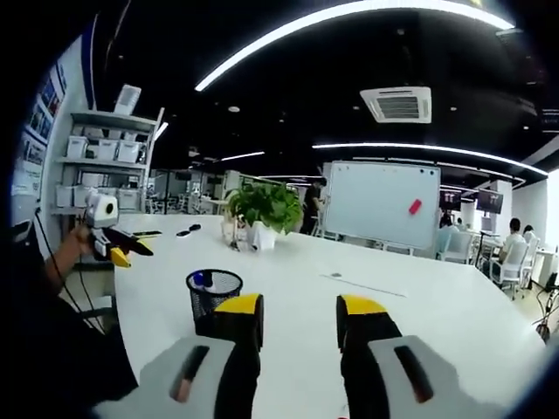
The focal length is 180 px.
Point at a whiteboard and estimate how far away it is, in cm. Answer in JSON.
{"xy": [371, 195], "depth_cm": 132.4}
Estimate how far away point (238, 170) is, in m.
5.903
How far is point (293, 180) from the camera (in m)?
5.359
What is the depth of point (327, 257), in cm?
81.2
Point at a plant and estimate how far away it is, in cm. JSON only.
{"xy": [271, 204], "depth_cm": 76.4}
